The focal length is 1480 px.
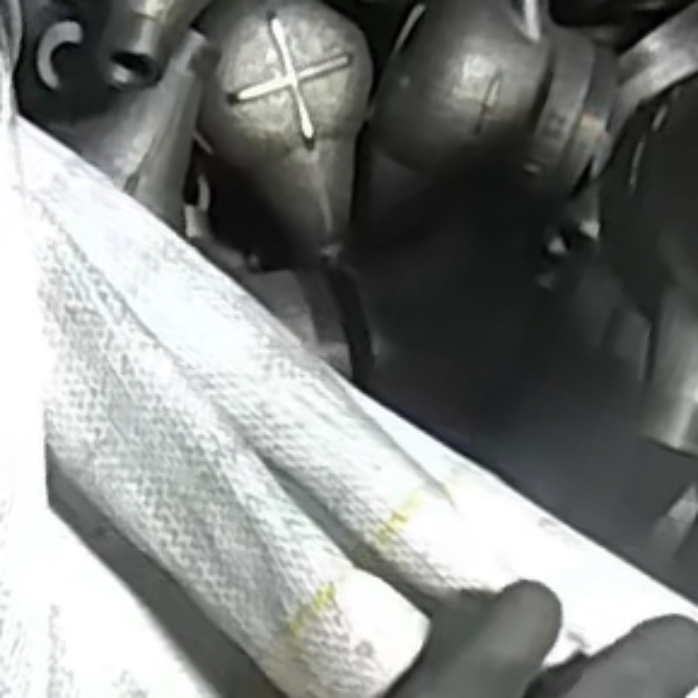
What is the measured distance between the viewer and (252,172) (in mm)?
625

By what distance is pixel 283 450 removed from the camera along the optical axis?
0.334 meters

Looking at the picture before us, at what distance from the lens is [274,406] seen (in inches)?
13.26

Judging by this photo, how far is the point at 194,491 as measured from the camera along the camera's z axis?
328 millimetres

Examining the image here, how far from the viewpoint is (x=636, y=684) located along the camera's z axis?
0.987 ft

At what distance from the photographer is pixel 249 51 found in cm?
60.3

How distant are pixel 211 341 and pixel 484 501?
0.082m

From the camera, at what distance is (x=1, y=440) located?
329 mm

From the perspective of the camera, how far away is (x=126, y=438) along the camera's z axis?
335 mm

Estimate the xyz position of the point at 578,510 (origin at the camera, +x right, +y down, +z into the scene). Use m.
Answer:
(0.087, 0.062, 0.575)

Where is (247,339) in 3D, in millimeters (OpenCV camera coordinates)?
(-24, -2, 343)

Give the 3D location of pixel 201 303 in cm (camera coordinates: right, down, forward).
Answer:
(-3.4, -1.1, 34.5)

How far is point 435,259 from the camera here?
62.5 cm

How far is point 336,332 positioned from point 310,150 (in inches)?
3.08

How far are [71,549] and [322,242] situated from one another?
0.324m

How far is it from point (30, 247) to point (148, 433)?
0.051 m

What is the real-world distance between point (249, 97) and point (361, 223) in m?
0.078
